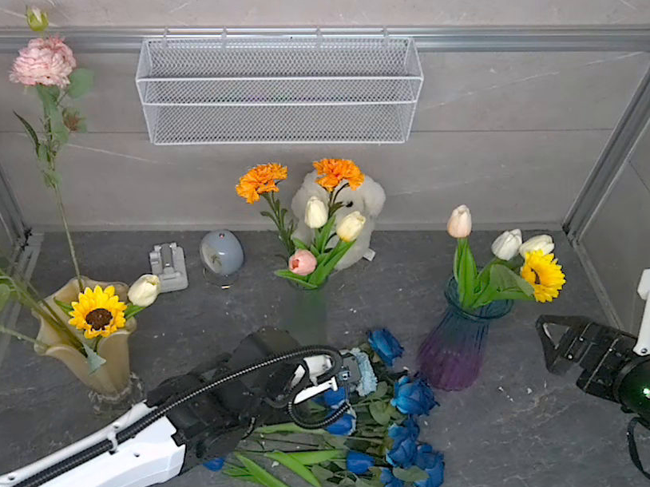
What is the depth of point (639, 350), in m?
0.568
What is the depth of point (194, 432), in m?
0.531
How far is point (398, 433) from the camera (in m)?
0.841
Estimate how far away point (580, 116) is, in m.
1.066
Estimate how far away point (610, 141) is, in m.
1.098
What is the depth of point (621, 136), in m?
1.070
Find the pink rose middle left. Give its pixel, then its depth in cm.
(42, 61), 74.8 cm
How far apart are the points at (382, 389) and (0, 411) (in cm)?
63.3
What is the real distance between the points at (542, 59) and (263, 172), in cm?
54.6
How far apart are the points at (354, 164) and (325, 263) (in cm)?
14.8
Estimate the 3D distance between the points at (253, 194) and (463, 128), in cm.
49.1
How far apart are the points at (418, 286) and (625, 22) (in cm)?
54.9
